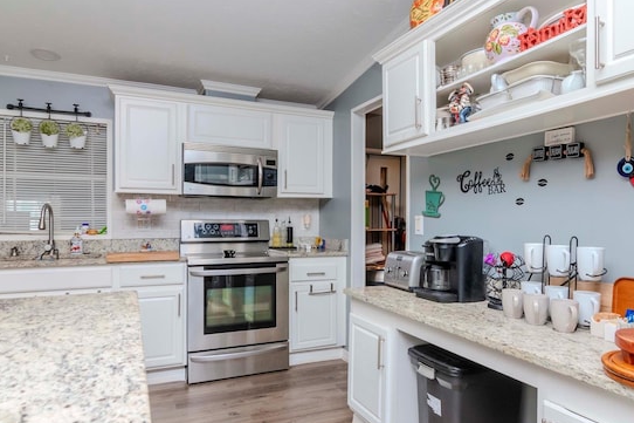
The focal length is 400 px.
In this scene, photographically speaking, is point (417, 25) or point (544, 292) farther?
point (417, 25)

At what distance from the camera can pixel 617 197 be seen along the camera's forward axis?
4.97 feet

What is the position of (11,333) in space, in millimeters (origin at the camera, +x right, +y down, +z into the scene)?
(-861, 344, 1176)

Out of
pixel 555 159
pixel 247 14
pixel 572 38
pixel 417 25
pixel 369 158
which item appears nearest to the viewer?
pixel 572 38

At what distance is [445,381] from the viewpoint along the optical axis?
1691 millimetres

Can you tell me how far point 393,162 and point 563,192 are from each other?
2.92 m

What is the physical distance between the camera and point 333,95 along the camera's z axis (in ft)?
13.0

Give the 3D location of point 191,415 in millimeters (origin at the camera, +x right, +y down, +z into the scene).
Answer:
(-799, 1300, 2601)

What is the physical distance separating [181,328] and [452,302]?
2135 mm

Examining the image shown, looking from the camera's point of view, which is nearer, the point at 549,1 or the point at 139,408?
the point at 139,408

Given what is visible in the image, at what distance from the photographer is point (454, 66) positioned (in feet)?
6.81

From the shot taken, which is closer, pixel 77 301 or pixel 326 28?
pixel 77 301

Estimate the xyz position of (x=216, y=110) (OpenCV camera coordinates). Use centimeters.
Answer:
(-87, -88, 361)

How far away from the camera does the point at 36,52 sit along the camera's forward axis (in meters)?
3.15

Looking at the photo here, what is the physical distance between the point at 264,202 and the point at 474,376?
280 cm

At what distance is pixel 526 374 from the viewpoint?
1293mm

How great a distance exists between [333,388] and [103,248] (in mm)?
2278

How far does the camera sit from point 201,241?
3729 mm

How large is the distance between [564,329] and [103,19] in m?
3.08

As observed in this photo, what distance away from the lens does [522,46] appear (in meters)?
1.67

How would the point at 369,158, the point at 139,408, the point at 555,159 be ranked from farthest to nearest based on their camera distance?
the point at 369,158, the point at 555,159, the point at 139,408

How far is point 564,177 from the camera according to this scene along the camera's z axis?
1728 mm

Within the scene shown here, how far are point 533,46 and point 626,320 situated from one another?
109 centimetres
